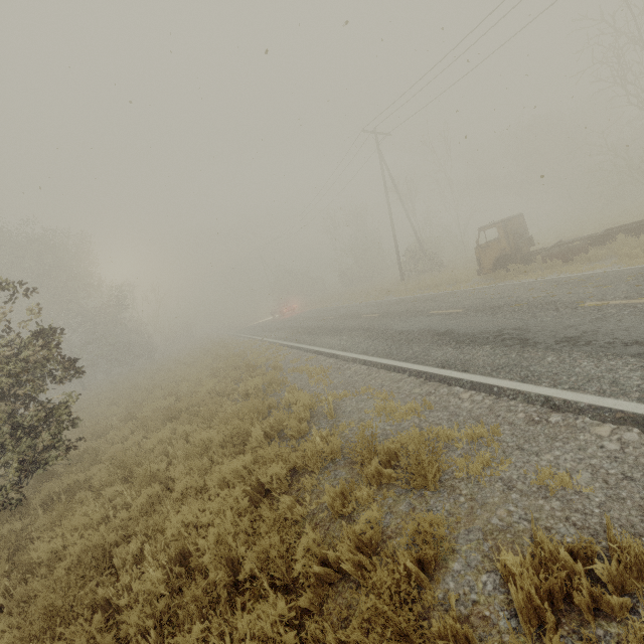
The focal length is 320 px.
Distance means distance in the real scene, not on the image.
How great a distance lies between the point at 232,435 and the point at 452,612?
17.3ft

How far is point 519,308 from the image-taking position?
8.47m

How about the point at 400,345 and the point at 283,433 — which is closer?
the point at 283,433

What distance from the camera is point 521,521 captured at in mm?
3016

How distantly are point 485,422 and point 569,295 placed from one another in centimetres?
562

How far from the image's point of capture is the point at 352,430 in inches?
229

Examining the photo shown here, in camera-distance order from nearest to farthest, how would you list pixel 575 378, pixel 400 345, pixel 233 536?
1. pixel 233 536
2. pixel 575 378
3. pixel 400 345

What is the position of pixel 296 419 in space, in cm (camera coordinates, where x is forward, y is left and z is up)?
(666, 53, -201)

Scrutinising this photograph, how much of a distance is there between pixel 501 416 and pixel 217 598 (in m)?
4.22

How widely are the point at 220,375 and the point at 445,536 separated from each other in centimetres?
1224

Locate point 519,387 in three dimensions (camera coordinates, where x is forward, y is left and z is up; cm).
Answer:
(498, -306, -102)

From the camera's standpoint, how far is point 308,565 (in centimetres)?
315

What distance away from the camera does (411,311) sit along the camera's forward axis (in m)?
13.1

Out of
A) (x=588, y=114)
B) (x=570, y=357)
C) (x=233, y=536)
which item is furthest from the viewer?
(x=588, y=114)

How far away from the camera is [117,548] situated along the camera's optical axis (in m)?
4.59

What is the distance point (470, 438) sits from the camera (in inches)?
172

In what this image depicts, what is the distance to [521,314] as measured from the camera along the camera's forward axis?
7957mm

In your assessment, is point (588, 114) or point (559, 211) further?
point (588, 114)

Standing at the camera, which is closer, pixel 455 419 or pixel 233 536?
pixel 233 536

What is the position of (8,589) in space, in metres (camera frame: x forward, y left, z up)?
(4.59, 4.47, -3.81)

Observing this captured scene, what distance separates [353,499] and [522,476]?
76.3 inches

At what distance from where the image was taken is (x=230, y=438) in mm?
7387
